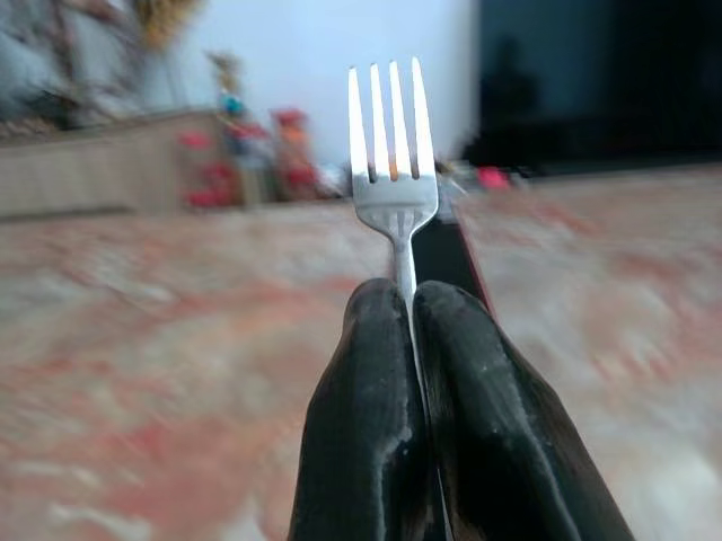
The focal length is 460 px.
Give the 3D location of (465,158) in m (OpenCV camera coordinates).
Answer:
(0.218, -0.237, 0.978)

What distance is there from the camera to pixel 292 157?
0.973m

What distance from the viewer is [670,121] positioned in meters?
0.833

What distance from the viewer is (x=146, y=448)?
26.7 cm

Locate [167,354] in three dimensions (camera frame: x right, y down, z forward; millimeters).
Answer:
(-154, 68, 357)

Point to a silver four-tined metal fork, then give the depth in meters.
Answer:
(395, 196), 0.125 meters

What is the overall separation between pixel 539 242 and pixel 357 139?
15.62 inches

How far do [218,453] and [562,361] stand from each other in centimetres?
22.4

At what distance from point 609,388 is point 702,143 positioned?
0.806 metres

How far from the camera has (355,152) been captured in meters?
0.136

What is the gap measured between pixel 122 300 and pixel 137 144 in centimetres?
45.2

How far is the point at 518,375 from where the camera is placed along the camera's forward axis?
2.53 inches

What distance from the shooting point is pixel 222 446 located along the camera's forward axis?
0.864 ft

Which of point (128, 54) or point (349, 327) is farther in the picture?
point (128, 54)

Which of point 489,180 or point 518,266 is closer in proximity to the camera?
point 518,266

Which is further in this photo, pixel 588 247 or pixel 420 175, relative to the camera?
pixel 588 247

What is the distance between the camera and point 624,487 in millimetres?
213

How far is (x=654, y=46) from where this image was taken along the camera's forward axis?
2.614 feet
